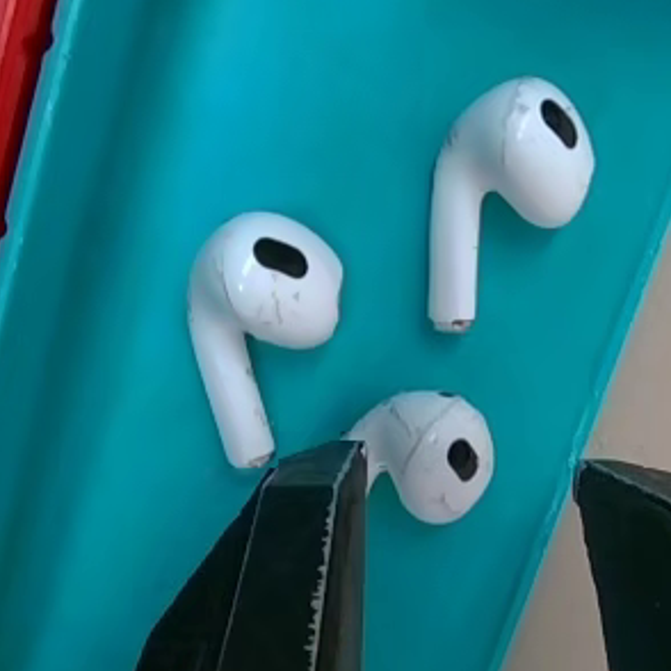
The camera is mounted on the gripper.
- width across the earbud: 1.8 centimetres
- the earbud z-depth: 11.2 centimetres
- the earbud to the teal tray dist: 4.8 centimetres
